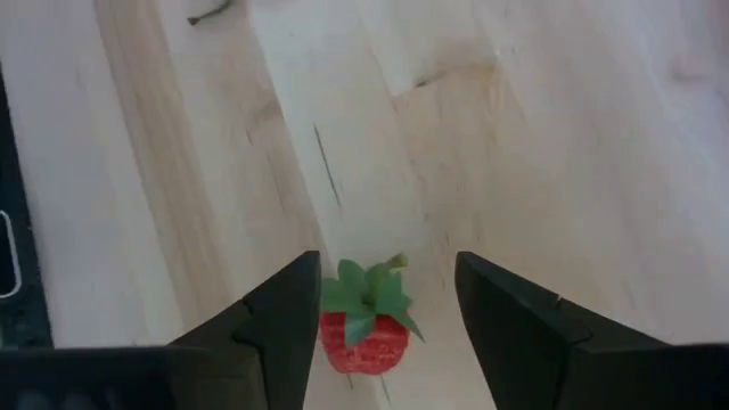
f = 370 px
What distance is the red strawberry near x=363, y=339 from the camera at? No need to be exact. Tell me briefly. 119 mm from the camera.
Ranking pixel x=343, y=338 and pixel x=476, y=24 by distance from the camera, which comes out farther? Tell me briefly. Probably pixel x=476, y=24.
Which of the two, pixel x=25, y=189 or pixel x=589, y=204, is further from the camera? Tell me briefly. Pixel x=25, y=189 is farther.
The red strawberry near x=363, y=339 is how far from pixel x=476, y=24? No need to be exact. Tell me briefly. They're about 126 mm apart.
